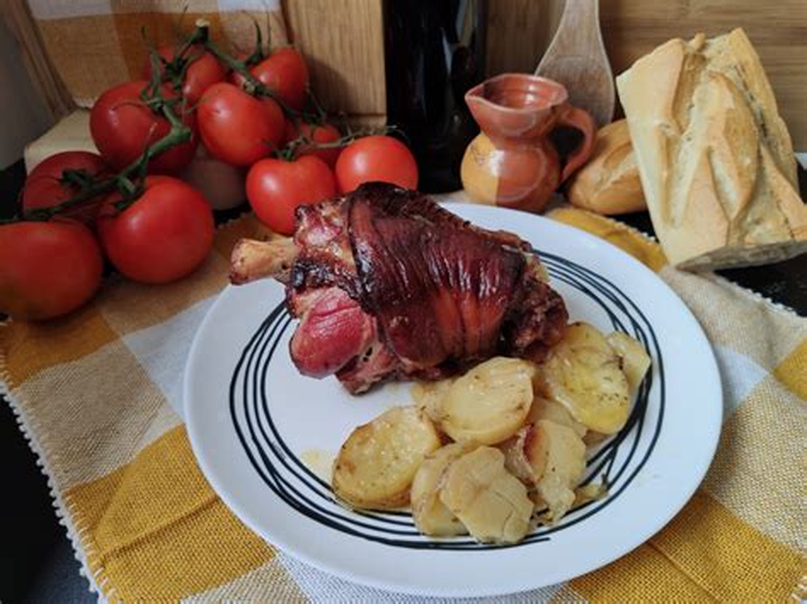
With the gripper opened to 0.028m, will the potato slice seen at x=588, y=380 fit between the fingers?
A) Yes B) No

B

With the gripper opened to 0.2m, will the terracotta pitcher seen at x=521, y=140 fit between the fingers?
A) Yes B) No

A

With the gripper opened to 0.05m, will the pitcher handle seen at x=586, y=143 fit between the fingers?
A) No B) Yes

B

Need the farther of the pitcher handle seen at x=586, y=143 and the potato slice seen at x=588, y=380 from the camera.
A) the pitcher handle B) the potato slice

A

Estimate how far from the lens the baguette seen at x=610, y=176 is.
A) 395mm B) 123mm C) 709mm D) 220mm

C

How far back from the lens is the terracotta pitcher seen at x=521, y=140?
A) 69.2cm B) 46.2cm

A

